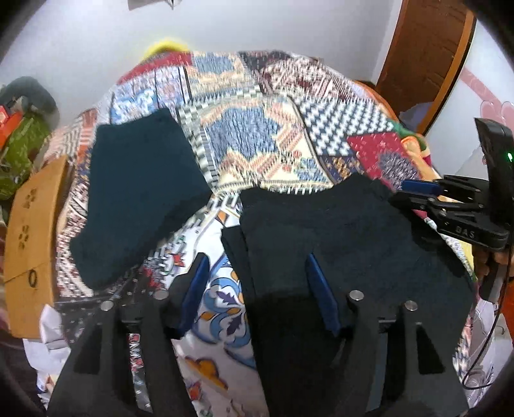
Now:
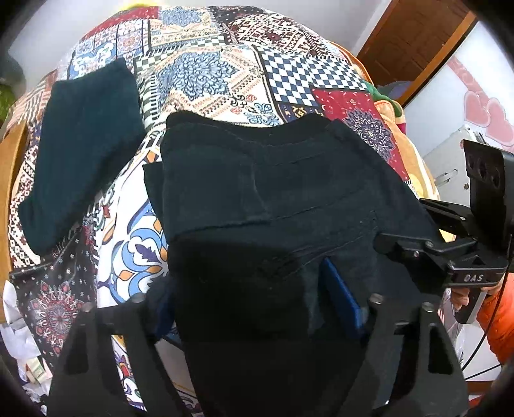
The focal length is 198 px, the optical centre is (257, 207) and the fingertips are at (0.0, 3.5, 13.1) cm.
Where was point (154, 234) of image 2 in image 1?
[232, 283]
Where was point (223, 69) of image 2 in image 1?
[269, 126]
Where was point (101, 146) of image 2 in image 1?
[162, 196]
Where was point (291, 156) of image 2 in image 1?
[343, 219]
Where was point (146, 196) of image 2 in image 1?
[223, 251]
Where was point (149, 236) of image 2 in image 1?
[228, 284]
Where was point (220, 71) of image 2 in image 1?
[267, 127]
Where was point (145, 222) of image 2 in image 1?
[223, 273]
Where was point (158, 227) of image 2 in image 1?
[235, 277]
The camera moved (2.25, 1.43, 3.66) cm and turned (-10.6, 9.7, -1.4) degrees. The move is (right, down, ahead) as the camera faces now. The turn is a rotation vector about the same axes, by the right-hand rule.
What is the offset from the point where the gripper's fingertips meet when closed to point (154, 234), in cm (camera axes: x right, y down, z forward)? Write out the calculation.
Same point in image 1: (232, 283)
Lens distortion: too large to triangulate
Depth by eye ≈ 12.0 cm
Right of the camera ≈ -7.0 cm
Down from the camera ≈ 1.9 cm
From the fingertips = (right, down, depth) − fingertips = (-7.0, 1.9, 12.0) − (0.0, 3.5, 13.1) = (-7.0, -1.6, -1.1) cm
Would closing now pinch that exact spot? no
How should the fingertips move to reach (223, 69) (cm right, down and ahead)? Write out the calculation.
Same point in image 1: (269, 126)
Lens distortion: too large to triangulate
Depth by eye ≈ 22.1 cm
Right of the camera ≈ -4.7 cm
Down from the camera ≈ -18.9 cm
From the fingertips = (right, down, depth) − fingertips = (-4.7, -18.9, 22.1) − (0.0, 3.5, 13.1) = (-4.7, -22.4, 9.0) cm
Would closing now pinch that exact spot? no
